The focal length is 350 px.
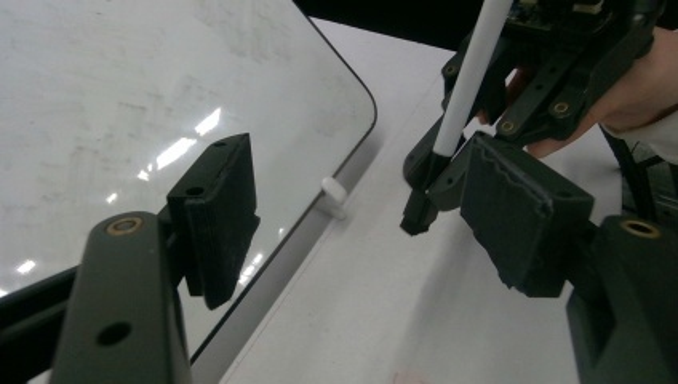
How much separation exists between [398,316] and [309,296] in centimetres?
6.3

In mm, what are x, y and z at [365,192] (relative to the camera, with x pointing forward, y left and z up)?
(306, -23, 0)

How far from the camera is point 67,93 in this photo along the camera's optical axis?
0.609ft

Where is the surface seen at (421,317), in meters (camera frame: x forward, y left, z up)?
(0.234, -0.056, -0.085)

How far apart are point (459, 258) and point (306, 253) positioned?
117 millimetres

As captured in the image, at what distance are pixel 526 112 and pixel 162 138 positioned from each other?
19.9cm

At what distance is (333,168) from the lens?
27.8 centimetres

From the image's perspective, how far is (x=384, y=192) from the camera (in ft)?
1.006

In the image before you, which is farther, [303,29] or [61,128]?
[303,29]

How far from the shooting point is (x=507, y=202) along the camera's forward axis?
8.8cm

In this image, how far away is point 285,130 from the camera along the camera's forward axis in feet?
0.853

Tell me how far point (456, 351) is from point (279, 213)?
0.146m

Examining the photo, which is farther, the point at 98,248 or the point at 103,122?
the point at 103,122

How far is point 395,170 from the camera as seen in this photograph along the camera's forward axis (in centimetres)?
32.5

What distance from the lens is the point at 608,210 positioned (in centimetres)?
30.1

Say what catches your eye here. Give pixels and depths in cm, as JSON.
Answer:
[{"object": "marker", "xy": [467, 76], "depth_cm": 15.7}]

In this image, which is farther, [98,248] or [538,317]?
[538,317]

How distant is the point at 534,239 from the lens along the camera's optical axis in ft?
0.258
